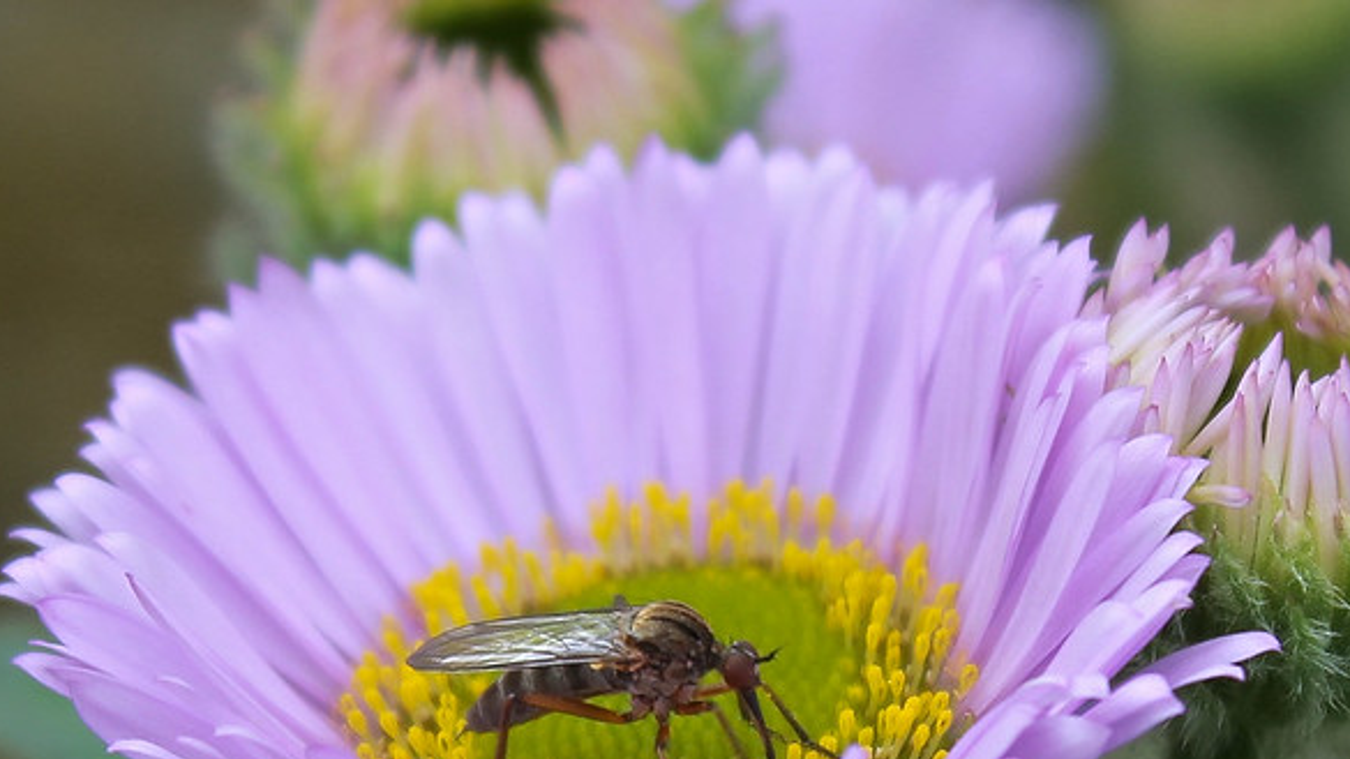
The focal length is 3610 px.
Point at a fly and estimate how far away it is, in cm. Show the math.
Pixel: (605, 670)
Endpoints: (407, 660), (831, 753)
Apparent size = √((831 - 407)² + (753 - 660)²) = 434 px
Real size ≈ 1.2 cm
Distance = focal length × real size / apparent size = 3610 × 1.2 / 434 = 10.0 cm
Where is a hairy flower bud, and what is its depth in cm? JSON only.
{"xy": [1330, 474], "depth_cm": 8.7}
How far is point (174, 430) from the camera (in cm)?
9.9
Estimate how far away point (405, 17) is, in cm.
11.5
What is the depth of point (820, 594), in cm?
10.6
